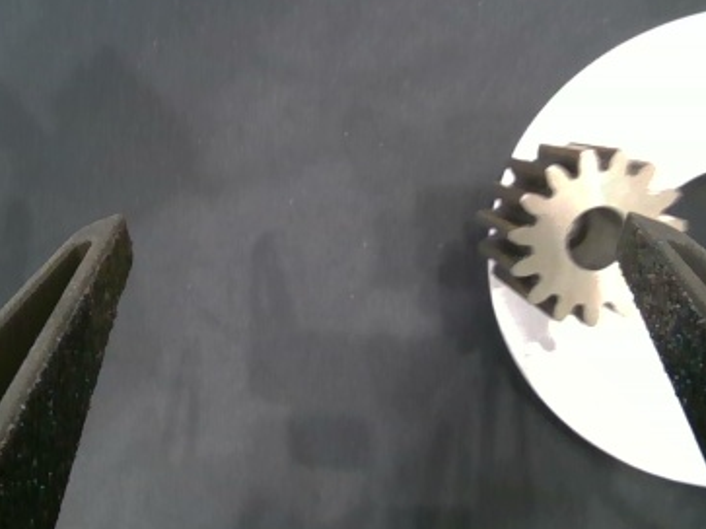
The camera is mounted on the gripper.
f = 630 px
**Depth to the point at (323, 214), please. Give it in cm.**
21.9 cm.

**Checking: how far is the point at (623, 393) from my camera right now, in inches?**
7.6 in.

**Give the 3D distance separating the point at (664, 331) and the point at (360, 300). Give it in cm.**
11.7 cm.

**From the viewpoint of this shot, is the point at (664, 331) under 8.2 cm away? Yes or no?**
No.

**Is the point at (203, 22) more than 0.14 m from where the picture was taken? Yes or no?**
Yes.

